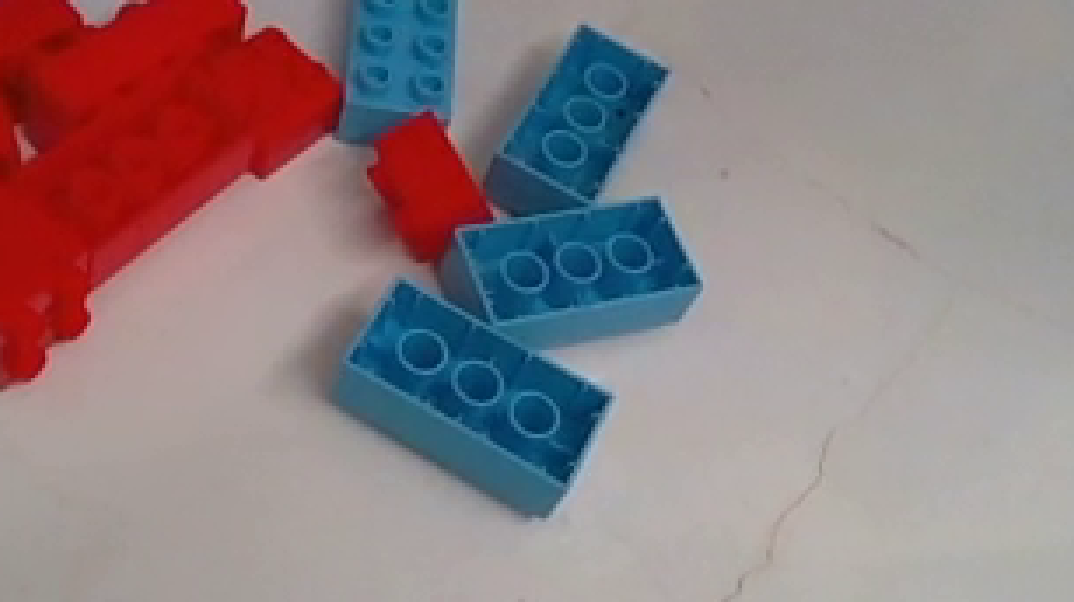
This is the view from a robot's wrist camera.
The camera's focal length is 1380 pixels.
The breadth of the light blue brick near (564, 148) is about 3.0 cm.
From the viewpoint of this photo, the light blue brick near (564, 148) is 40.0 cm away.
